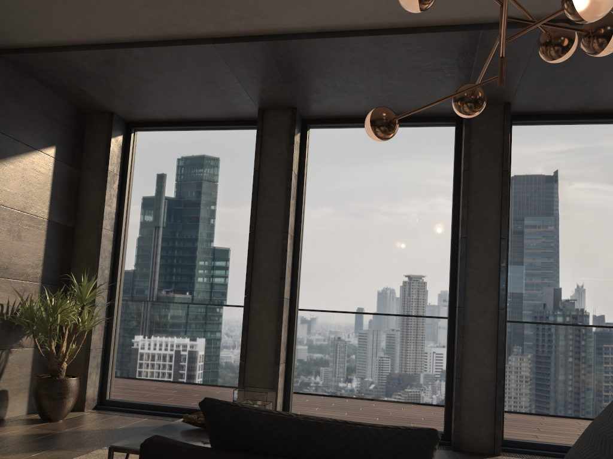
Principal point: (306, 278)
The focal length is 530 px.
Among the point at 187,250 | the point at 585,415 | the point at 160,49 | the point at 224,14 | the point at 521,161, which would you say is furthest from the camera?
the point at 187,250

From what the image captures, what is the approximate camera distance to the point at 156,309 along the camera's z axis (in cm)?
539

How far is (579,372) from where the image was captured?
4546 mm

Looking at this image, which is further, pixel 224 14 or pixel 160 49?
pixel 160 49

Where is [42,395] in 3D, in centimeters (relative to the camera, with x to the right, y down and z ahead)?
(-223, 99, 447)

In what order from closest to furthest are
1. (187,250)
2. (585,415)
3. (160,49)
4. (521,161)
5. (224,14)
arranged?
(224,14) → (160,49) → (585,415) → (521,161) → (187,250)

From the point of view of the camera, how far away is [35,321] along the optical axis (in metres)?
4.62

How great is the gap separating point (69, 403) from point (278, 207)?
2.54 meters

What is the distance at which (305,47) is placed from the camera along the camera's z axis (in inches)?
154

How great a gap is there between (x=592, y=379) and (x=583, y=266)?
0.98 metres

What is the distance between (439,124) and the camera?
197 inches

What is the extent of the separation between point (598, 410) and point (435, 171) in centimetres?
252

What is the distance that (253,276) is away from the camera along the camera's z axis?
494 cm

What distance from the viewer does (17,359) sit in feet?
15.3

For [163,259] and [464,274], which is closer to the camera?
[464,274]

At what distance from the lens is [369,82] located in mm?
4399

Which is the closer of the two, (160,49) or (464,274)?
(160,49)

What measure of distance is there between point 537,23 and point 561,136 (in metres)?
2.94

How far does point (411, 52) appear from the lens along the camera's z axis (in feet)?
12.7

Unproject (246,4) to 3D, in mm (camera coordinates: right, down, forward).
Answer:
(-395, -1815, 3503)

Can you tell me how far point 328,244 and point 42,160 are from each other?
9.05 ft

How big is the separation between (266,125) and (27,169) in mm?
2185

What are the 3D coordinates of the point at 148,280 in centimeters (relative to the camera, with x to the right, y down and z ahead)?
(-162, 2, 544)
